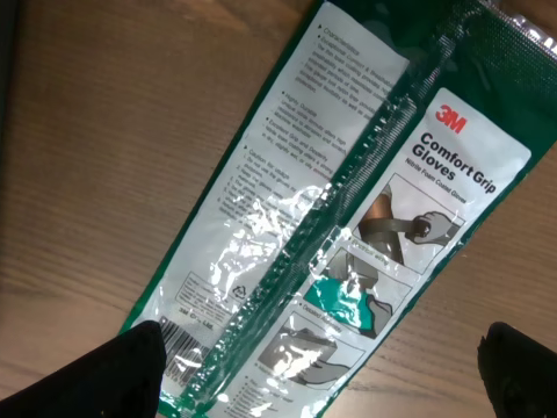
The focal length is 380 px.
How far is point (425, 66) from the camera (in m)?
0.177
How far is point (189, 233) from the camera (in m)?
0.208
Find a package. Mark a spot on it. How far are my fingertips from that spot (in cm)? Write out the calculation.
Where the fingertips would meet: pixel (316, 343), depth ≈ 9.5 cm
Package: pixel (424, 94), depth ≈ 17.9 cm
Forward = object depth - fingertip depth = 17.9 - 9.5 = 8.4 cm
Right of the fingertips ≈ 5.1 cm
Down from the fingertips ≈ -8.9 cm
Total distance = √(forward² + right² + down²) = √(8.4² + 5.1² + (-8.9)²) = 13.3 cm
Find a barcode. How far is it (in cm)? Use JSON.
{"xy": [186, 352], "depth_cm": 22.4}
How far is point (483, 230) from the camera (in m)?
0.210
